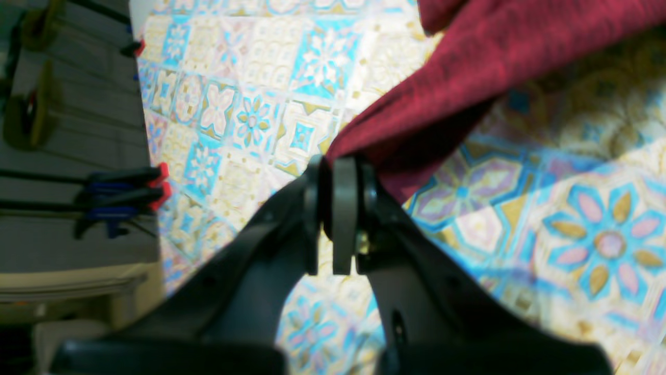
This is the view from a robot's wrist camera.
<question>Less than 70 centimeters between the lens and the point at column 152, row 183? (yes/no)</question>
<answer>yes</answer>
<question>How far is the point at column 79, row 204 from where the picture was taken, in centimeters? Leave out the unit.</question>
<answer>44.9</answer>
<question>What depth does the camera see the point at column 298, row 121 at, in centimeters? Leave out the unit.</question>
<answer>32.3</answer>
<question>The point at column 485, row 186 or the point at column 262, row 25, farther from camera?</question>
<answer>point at column 262, row 25</answer>
<question>The point at column 548, row 322 — depth, in centimeters? Leave out the unit.</question>
<answer>17.7</answer>
<question>The point at column 434, row 176 to the point at column 79, row 204, how far, in centimeters? Leave out the unit.</question>
<answer>54.1</answer>
<question>Q: distance between the point at column 262, row 25 and the point at column 152, row 183, in centimeters? Leave out the unit.</question>
<answer>32.5</answer>
